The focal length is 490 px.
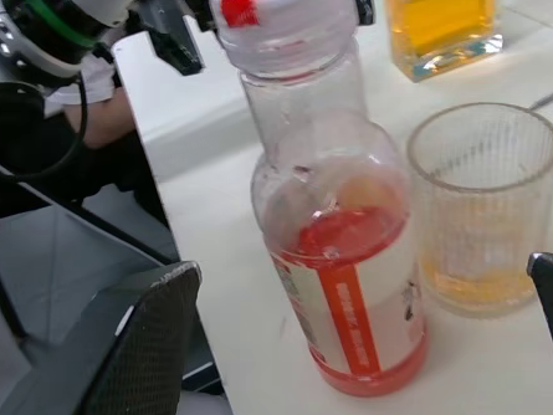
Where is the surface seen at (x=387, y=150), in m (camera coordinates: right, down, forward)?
(0.040, -0.021, 0.178)

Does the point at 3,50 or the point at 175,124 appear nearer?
the point at 3,50

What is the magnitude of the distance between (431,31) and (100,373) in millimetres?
430

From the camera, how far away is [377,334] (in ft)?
0.668

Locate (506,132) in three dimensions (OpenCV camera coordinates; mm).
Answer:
(118, -39, 244)

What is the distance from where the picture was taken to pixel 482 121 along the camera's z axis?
0.245 meters

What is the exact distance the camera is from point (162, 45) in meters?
0.242

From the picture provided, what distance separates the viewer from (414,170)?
8.93 inches

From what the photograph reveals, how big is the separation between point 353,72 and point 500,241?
11.5 centimetres

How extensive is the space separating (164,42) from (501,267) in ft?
0.634

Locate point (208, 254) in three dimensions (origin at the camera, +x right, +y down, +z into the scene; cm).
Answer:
(-4.7, 3.3, 34.5)

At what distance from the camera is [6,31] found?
0.339 m

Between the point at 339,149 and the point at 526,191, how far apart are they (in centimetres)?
9.1

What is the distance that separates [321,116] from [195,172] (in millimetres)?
281

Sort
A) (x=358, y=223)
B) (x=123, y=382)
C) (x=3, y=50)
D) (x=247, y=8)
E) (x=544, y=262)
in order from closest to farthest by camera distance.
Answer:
1. (x=123, y=382)
2. (x=544, y=262)
3. (x=247, y=8)
4. (x=358, y=223)
5. (x=3, y=50)

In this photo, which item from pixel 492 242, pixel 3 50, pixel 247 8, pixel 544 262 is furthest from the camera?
pixel 3 50

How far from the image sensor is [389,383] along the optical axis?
0.229m

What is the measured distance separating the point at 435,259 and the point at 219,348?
0.134 meters

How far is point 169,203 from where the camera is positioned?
0.400m

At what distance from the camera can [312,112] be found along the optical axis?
0.156 meters

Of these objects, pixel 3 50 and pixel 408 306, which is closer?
pixel 408 306

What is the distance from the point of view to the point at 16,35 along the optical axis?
13.39 inches
